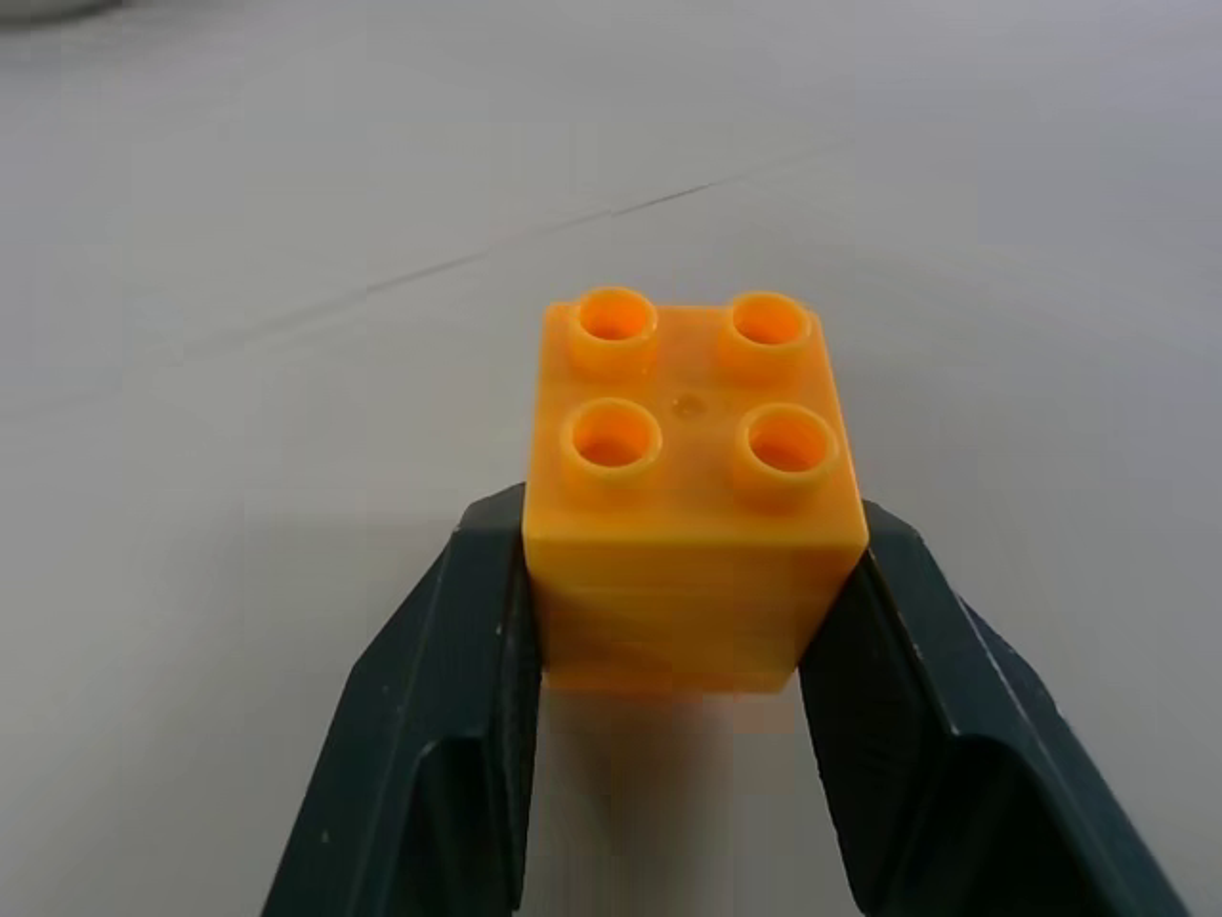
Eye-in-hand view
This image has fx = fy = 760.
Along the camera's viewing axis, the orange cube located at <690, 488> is 7 cm out.
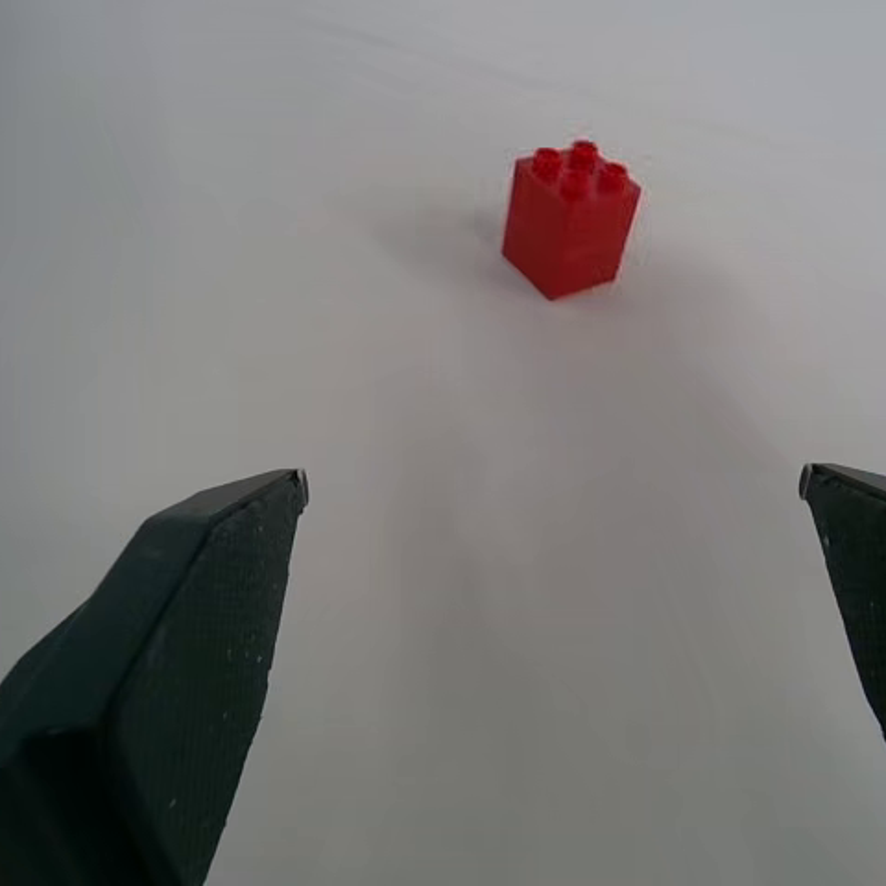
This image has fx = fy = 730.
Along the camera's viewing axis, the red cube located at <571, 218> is 23 cm out.
